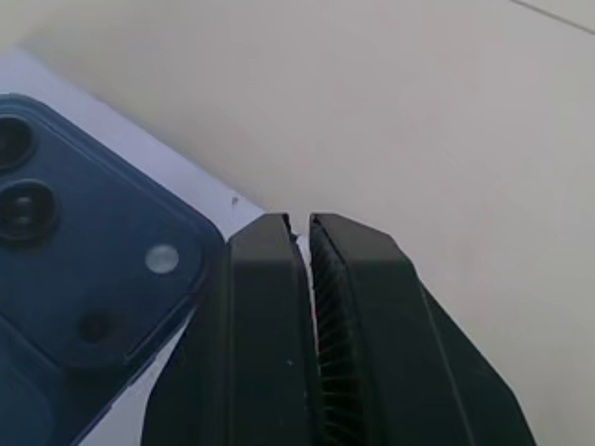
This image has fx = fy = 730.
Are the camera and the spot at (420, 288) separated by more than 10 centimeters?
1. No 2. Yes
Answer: 1.
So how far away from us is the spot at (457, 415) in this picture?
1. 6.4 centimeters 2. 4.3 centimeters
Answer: 1.
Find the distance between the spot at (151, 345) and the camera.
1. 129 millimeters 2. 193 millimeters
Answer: 1.
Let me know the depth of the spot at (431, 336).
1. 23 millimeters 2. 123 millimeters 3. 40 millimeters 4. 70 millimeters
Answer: 4.
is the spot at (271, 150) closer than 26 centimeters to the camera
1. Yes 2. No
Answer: 1.
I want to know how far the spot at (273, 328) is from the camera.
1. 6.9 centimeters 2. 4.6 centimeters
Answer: 1.
